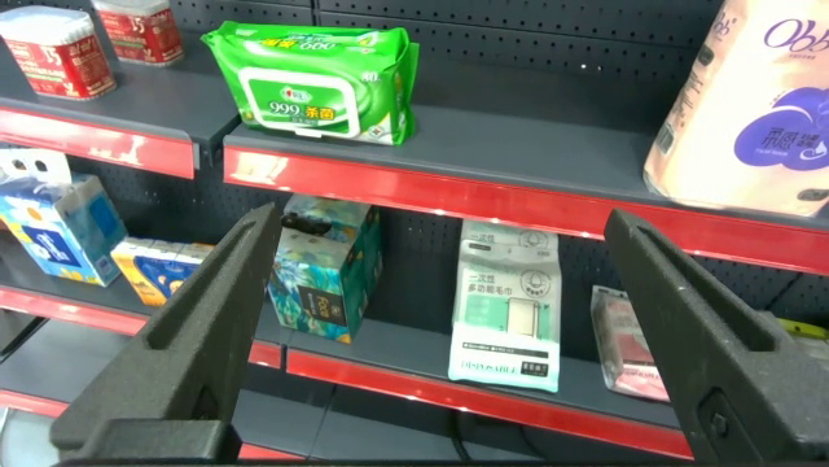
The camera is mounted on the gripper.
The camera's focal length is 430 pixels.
Prompt: what's the camera-frame offset from the grey shelf board at x=542, y=130 to the green packet at x=320, y=79 (left/right, up/down, forward/back)?
Response: 9.0 inches left, 0.7 inches up, 4.1 inches back

Prompt: Which horizontal direction must the pale pink pack at x=738, y=156 itself travel to be centred in the picture?
Response: Left

Prompt: Considering only the image's vertical axis, to reach the green packet at x=320, y=79, which way does the pale pink pack at x=738, y=156 need to move?
Response: Up

Prompt: Is the green packet at x=320, y=79 narrower than a width of 2 inches? Return a boolean.
Response: False

